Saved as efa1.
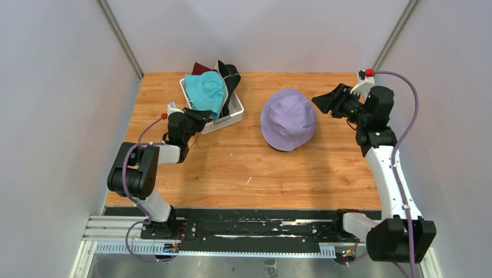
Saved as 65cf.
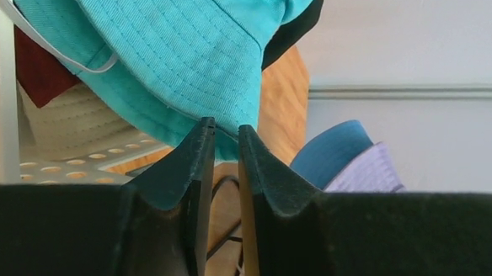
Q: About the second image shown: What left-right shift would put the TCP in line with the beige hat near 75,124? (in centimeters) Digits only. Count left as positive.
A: 7.4
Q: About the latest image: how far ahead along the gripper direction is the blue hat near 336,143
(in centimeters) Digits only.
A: 11.8
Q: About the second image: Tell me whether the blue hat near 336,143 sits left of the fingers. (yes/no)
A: No
